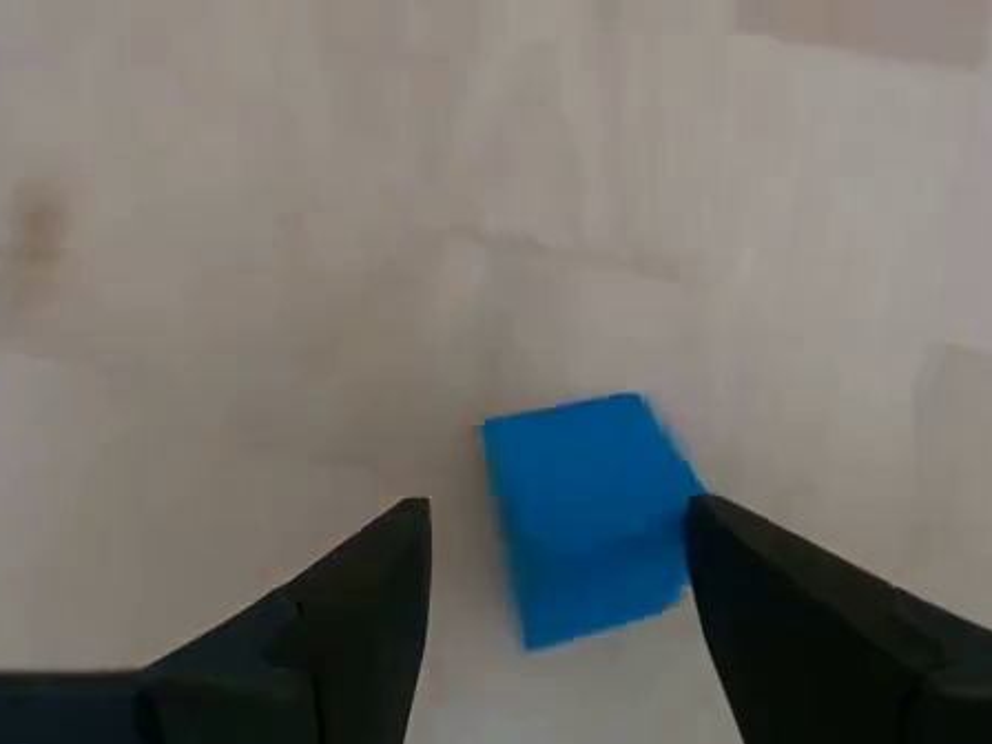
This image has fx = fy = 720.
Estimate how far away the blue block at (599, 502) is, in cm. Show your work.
Physical size ≈ 3.6 cm
Endpoints: (580, 404), (624, 623)
Apparent size = √((624 − 580)² + (623 − 404)²) = 223 px
Distance from the camera = focal length × physical size / apparent size = 720 × 3.6 / 223 = 11.6 cm
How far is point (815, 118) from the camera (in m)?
0.12
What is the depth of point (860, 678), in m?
0.06
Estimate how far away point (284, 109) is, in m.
0.12
